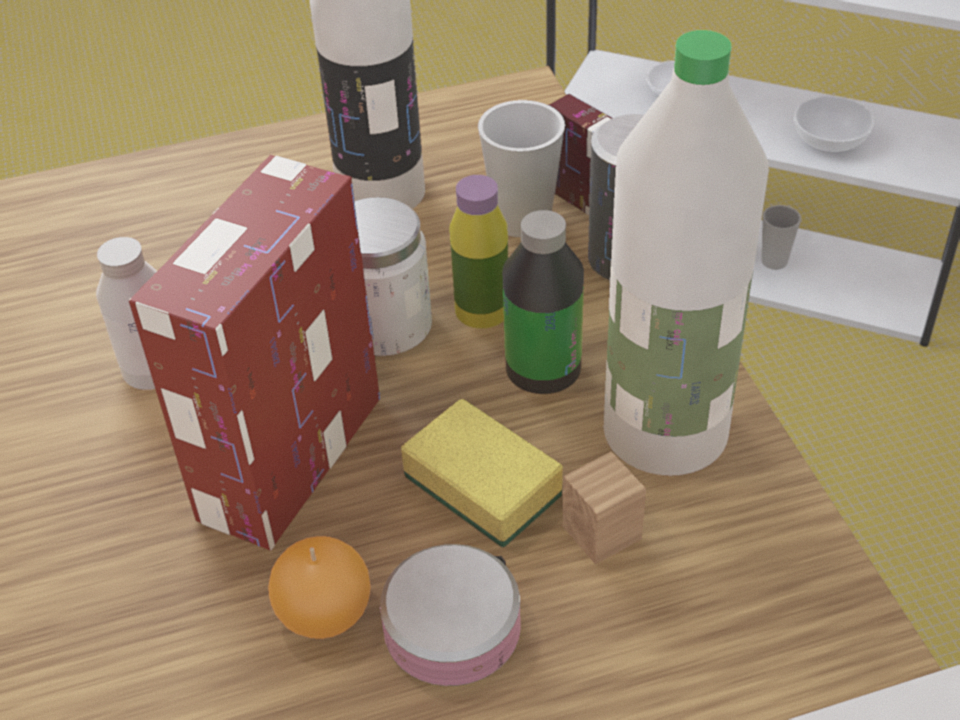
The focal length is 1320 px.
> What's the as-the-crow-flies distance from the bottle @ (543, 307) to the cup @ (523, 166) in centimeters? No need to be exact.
About 17 cm, straight-line.
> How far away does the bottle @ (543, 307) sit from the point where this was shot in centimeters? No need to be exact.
It's about 90 cm away.
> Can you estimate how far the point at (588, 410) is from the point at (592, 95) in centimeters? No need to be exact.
About 142 cm.
